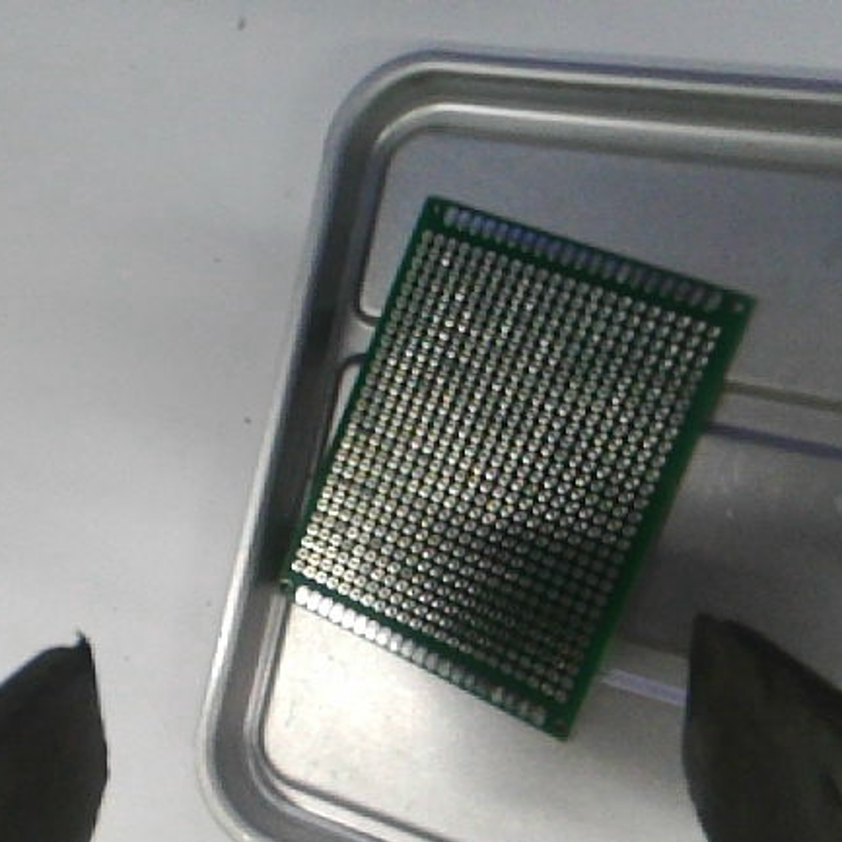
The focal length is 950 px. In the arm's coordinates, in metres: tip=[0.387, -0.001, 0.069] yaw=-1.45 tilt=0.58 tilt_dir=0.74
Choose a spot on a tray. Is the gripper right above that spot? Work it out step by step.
Tray: at (837, 524)
Spot straight below the gripper: (491, 658)
Error right in the picture ≈ 0.054 m
Error up in the picture ≈ 0.021 m
Picture right, in the arm's axes = (cos(yaw), sin(yaw)) = (cos(-1.45), sin(-1.45)) = (0.121, -0.993)
Picture up, in the arm's axes = (-sin(yaw), cos(yaw)) = (0.993, 0.121)
Move = error right · picture right + error up · picture up = 0.054 · (0.121, -0.993) + 0.021 · (0.993, 0.121) = (0.027, -0.051) m
Goal = tip + move = (0.387, -0.001) + (0.027, -0.051) = (0.414, -0.052) m
Length of the move = √(0.027² + (-0.051)²) = 0.058 m
Lined up (within 0.02 m)? 0.058 ≥ 0.02, so no
